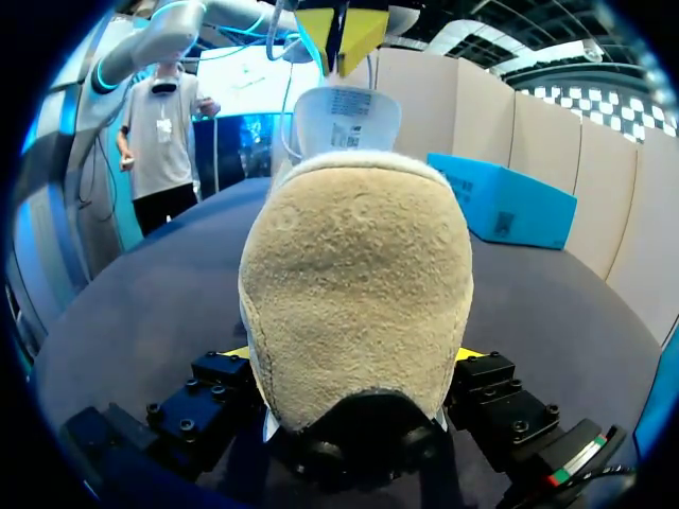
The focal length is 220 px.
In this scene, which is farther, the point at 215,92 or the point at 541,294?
the point at 215,92

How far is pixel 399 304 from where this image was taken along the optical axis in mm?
60

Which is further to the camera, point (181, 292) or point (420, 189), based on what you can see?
point (181, 292)

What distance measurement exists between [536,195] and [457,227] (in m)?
0.42

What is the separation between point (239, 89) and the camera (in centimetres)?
118.2

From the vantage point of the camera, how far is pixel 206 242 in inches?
11.06

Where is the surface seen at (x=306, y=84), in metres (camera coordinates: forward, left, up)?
(1.388, 0.398, 1.458)

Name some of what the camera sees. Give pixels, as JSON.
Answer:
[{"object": "tongue", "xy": [346, 117]}]

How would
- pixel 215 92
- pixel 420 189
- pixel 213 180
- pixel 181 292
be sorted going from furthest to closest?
pixel 213 180, pixel 215 92, pixel 181 292, pixel 420 189

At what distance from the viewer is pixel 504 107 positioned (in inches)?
55.35

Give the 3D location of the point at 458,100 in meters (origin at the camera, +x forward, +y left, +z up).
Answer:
(1.316, -0.846, 1.303)

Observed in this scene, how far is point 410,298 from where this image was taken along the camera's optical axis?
0.06 meters

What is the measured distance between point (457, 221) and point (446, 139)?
1916mm

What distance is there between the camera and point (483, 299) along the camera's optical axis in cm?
20.7

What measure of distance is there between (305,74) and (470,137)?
1.48 metres

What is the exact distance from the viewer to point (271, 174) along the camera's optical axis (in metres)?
1.96

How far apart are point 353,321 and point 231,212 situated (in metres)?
0.45

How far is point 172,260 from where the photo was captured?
22.8cm
